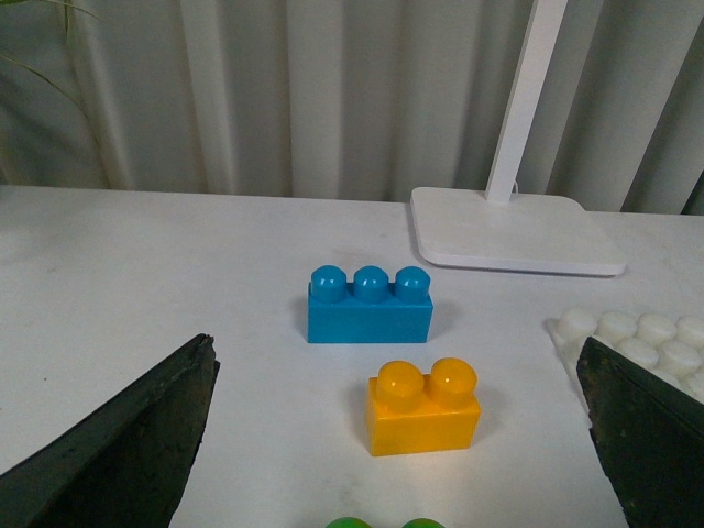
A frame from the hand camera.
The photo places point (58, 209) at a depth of 53.0 cm.
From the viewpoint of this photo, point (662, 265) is 48.4 cm away.
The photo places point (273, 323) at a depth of 37.2 cm.
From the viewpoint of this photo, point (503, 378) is 33.2 cm away.
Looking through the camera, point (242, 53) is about 54.2 cm away.
